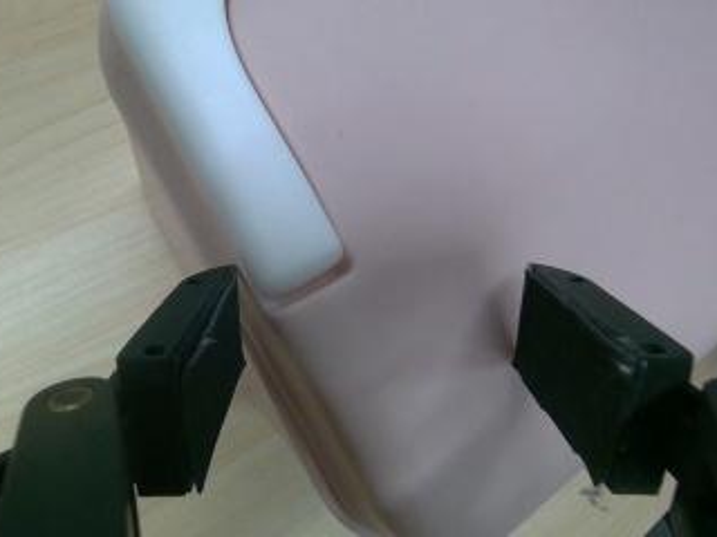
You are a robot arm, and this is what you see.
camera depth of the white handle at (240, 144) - 3.6 inches.
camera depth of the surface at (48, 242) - 8.2 inches.
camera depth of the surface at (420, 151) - 4.3 inches.
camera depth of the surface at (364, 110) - 4.1 inches.
